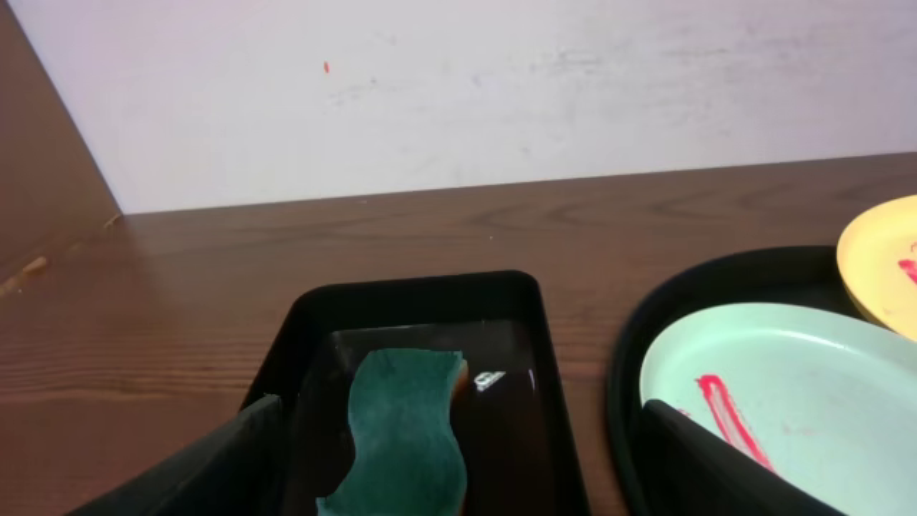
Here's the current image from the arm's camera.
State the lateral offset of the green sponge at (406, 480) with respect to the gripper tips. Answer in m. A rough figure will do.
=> 0.03 meters to the left
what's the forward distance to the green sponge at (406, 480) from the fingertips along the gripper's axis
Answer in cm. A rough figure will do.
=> 9 centimeters
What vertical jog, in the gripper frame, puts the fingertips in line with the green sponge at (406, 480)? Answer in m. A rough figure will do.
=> 0.13 meters down
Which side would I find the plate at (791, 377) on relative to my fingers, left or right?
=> right
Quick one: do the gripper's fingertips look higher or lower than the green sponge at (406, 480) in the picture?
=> higher
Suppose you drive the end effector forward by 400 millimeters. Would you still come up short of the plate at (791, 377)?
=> no
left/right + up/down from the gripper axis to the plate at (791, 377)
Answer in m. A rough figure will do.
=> 0.21 meters to the right / 0.12 meters down
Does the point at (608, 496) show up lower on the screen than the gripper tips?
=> yes
